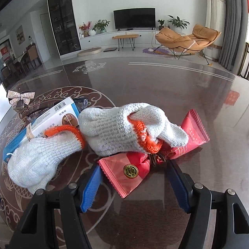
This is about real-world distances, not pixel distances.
Quick check: how far is the spot at (107, 51) from the spot at (148, 231)? Say it as you would aloud.
Answer: One hundred seven inches
Depth reading at the spot at (107, 51)? Say it as you would aloud.
Answer: Eighty-seven inches
Where along the depth axis is the red packet at (128, 172), counting from the camera? Say it as you would aloud.
Answer: Four inches
Does the spot at (72, 162) appear closer to the camera than the spot at (143, 159) in this picture?
Answer: No
Is the spot at (148, 231) less than 5 inches from the camera?
Answer: Yes
Estimate the camera's range to the spot at (169, 205). Say it as you would aloud.
Answer: Four inches
Between the spot at (143, 159) and the spot at (133, 137), how far is it? Say it as you would aloud.
Answer: One inch
